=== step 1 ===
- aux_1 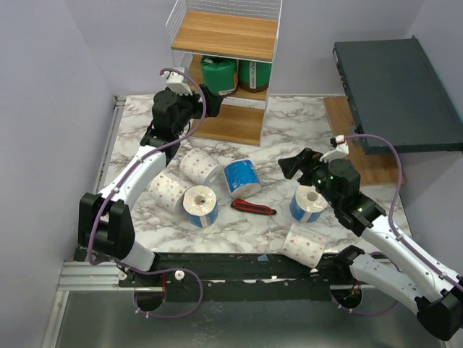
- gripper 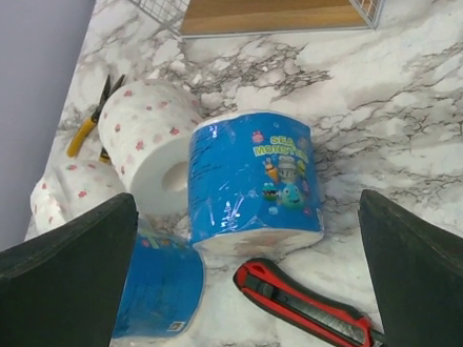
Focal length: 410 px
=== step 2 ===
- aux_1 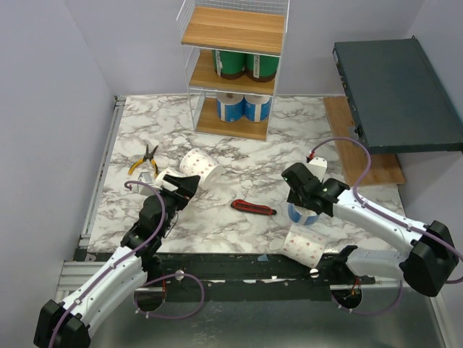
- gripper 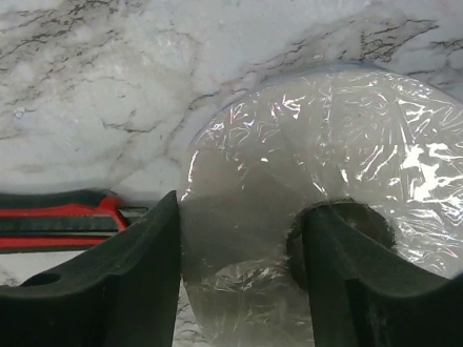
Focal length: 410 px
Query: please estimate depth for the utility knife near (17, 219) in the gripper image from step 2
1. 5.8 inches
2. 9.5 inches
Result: 2. 9.5 inches
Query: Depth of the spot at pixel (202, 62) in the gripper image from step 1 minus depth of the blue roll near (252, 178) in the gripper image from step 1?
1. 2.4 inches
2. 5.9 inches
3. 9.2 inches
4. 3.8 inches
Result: 3. 9.2 inches
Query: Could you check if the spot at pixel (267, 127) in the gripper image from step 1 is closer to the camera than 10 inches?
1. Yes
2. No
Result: 2. No
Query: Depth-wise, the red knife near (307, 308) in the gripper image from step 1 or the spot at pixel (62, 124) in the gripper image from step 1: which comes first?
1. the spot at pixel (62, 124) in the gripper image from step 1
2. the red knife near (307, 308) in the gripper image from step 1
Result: 2. the red knife near (307, 308) in the gripper image from step 1
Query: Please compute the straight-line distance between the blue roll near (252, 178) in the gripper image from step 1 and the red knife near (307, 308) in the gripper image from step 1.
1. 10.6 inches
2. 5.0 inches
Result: 2. 5.0 inches
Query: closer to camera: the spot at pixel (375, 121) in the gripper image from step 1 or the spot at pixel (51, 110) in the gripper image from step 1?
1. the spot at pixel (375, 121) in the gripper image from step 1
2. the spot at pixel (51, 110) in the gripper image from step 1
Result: 1. the spot at pixel (375, 121) in the gripper image from step 1
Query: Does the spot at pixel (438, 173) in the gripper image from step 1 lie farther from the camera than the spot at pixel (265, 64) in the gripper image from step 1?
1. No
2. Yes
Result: 1. No
